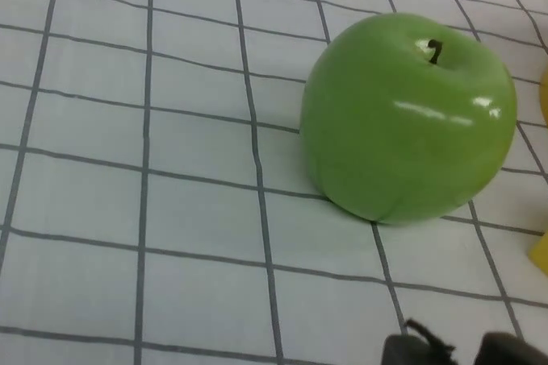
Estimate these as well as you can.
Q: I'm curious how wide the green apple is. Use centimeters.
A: 7.7 centimeters
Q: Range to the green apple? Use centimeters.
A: 25.4 centimeters
